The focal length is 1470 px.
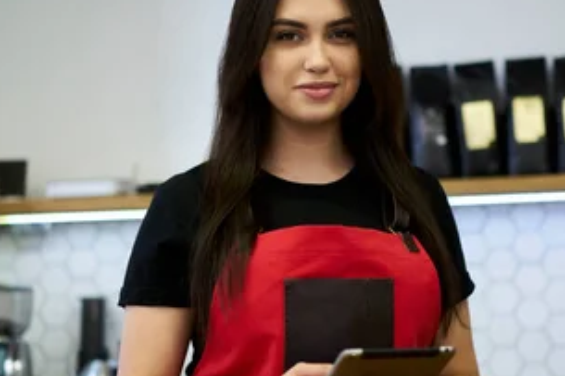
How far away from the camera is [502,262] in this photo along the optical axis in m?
3.96

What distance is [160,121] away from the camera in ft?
13.6

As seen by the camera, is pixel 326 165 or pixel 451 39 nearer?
pixel 326 165

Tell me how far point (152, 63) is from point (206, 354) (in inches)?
82.8

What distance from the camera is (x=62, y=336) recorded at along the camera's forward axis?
4.12 meters

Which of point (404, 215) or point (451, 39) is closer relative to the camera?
point (404, 215)

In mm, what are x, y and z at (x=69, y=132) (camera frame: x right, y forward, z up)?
(-607, 4191, 158)

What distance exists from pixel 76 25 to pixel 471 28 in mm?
1127

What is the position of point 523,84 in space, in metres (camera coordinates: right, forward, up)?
(0.63, 3.84, 0.27)

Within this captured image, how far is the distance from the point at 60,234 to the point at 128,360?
211 centimetres

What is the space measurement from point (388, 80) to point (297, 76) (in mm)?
147

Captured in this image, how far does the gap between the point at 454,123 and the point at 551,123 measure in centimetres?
25

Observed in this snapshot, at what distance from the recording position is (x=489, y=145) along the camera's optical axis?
3.78 metres

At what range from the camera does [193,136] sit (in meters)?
4.13

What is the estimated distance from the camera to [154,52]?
4182 millimetres

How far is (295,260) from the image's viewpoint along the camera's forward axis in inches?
86.2

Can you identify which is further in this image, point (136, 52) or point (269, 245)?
point (136, 52)

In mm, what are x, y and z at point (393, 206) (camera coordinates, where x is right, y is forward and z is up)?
(174, 2298, -29)

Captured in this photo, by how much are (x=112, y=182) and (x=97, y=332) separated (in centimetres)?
41

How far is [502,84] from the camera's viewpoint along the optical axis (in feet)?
13.0

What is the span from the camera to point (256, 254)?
2192 millimetres
